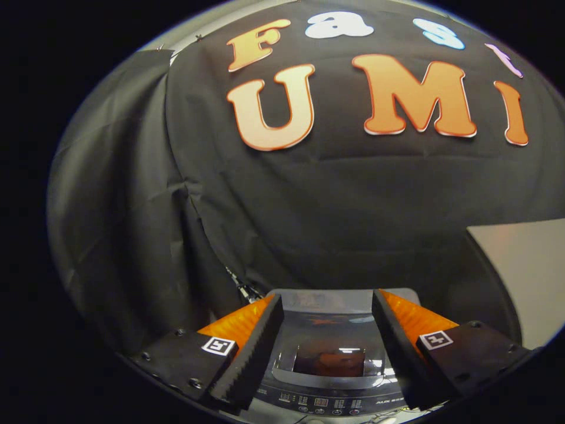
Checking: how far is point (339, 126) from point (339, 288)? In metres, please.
roughly 0.826 meters
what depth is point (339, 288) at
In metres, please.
Around 0.846 meters.
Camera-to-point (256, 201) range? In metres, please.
It's about 0.772 meters away.
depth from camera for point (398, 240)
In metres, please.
Estimated at 0.609 meters.
